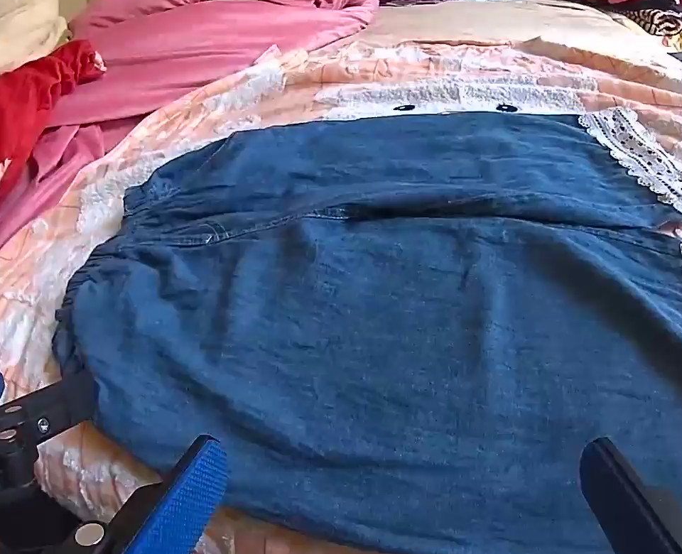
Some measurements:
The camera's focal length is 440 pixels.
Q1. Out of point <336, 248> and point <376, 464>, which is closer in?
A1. Point <376, 464>.

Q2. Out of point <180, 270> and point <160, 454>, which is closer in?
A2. Point <160, 454>.

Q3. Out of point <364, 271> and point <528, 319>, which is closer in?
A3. Point <528, 319>.

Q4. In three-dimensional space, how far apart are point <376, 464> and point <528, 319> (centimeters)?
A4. 10.7 cm.

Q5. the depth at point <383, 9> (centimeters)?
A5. 146.6 cm.

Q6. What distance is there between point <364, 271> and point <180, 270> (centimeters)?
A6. 13.2 cm.

